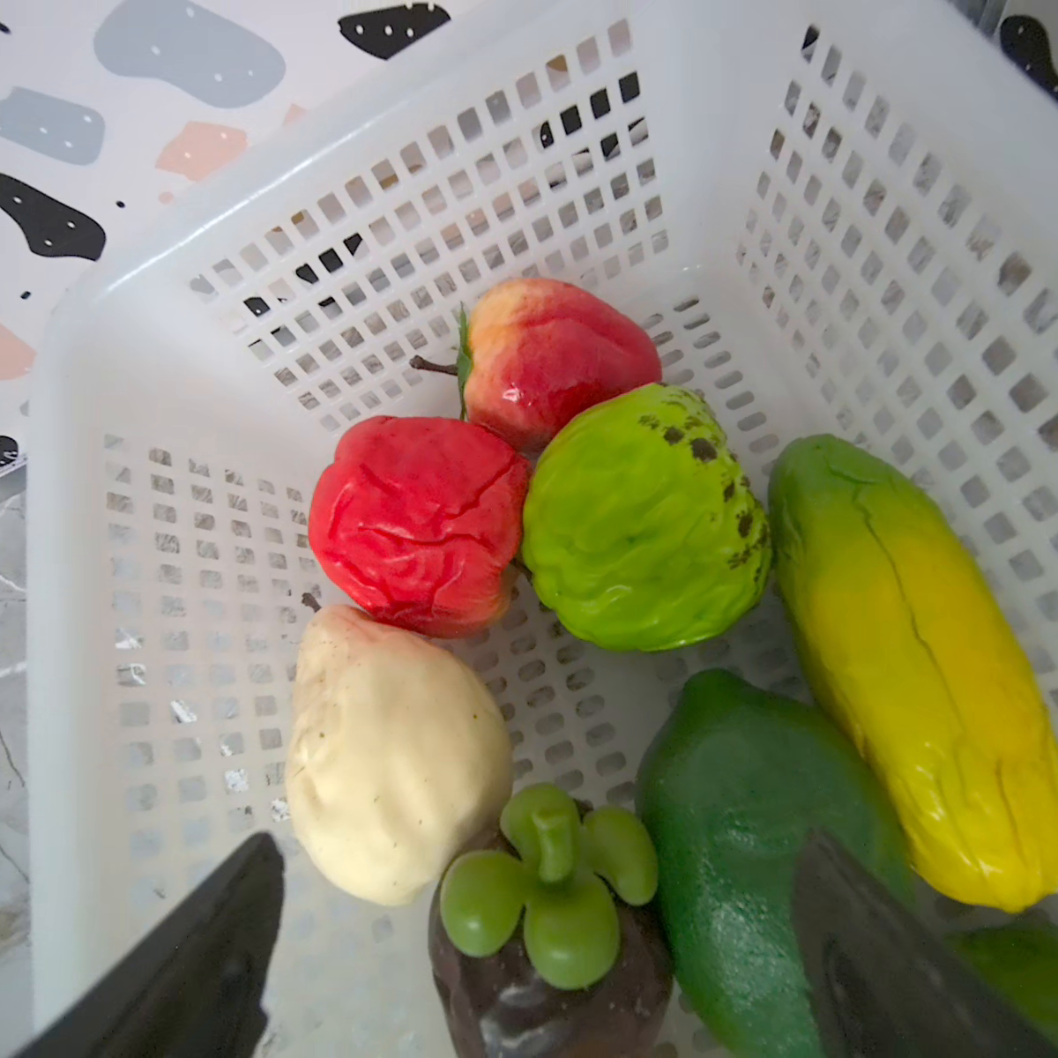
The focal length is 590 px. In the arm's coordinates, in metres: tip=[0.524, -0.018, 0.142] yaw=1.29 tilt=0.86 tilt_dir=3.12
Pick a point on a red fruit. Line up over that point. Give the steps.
Red fruit: pixel (420, 494)
Going straight down, the gripper lands at: (591, 829)
Error right in the picture ≈ -0.049 m
Error up in the picture ≈ 0.085 m
Picture right, in the arm's axes = (cos(yaw), sin(yaw)) = (cos(1.29), sin(1.29)) = (0.277, 0.961)
Picture up, in the arm's axes = (-sin(yaw), cos(yaw)) = (-0.961, 0.277)
Move = error right * picture right + error up * picture up = -0.049 * (0.277, 0.961) + 0.085 * (-0.961, 0.277) = (-0.095, -0.024) m
Goal = tip + move = (0.524, -0.018) + (-0.095, -0.024) = (0.429, -0.042) m
Distance to move = sqrt((-0.095)^2 + (-0.024)^2) = 0.098 m
Lined up already (within 0.02 m)? 0.098 >= 0.02, so no
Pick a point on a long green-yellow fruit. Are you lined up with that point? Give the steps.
Long green-yellow fruit: pixel (919, 674)
Going straight down, the gripper lands at: (591, 829)
Error right in the picture ≈ 0.078 m
Error up in the picture ≈ 0.032 m
Picture right, in the arm's axes = (cos(yaw), sin(yaw)) = (cos(1.29), sin(1.29)) = (0.277, 0.961)
Picture up, in the arm's axes = (-sin(yaw), cos(yaw)) = (-0.961, 0.277)
Move = error right * picture right + error up * picture up = 0.078 * (0.277, 0.961) + 0.032 * (-0.961, 0.277) = (-0.009, 0.084) m
Goal = tip + move = (0.524, -0.018) + (-0.009, 0.084) = (0.515, 0.066) m
Distance to move = sqrt((-0.009)^2 + 0.084^2) = 0.084 m
Lined up (within 0.02 m)? 0.084 >= 0.02, so no
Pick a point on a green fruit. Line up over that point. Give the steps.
Green fruit: pixel (643, 516)
Going straight down, the gripper lands at: (591, 829)
Error right in the picture ≈ 0.016 m
Error up in the picture ≈ 0.070 m
Picture right, in the arm's axes = (cos(yaw), sin(yaw)) = (cos(1.29), sin(1.29)) = (0.277, 0.961)
Picture up, in the arm's axes = (-sin(yaw), cos(yaw)) = (-0.961, 0.277)
Move = error right * picture right + error up * picture up = 0.016 * (0.277, 0.961) + 0.070 * (-0.961, 0.277) = (-0.063, 0.035) m
Goal = tip + move = (0.524, -0.018) + (-0.063, 0.035) = (0.461, 0.017) m
Distance to move = sqrt((-0.063)^2 + 0.035^2) = 0.072 m
Lined up already (within 0.02 m)? 0.072 >= 0.02, so no
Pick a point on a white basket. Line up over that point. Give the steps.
White basket: pixel (890, 262)
Going straight down, the gripper lands at: (591, 829)
Error right in the picture ≈ 0.087 m
Error up in the picture ≈ 0.132 m
Picture right, in the arm's axes = (cos(yaw), sin(yaw)) = (cos(1.29), sin(1.29)) = (0.277, 0.961)
Picture up, in the arm's axes = (-sin(yaw), cos(yaw)) = (-0.961, 0.277)
Move = error right * picture right + error up * picture up = 0.087 * (0.277, 0.961) + 0.132 * (-0.961, 0.277) = (-0.103, 0.120) m
Goal = tip + move = (0.524, -0.018) + (-0.103, 0.120) = (0.421, 0.102) m
Distance to move = sqrt((-0.103)^2 + 0.120^2) = 0.158 m
Lined up already (within 0.02 m)? 0.158 >= 0.02, so no
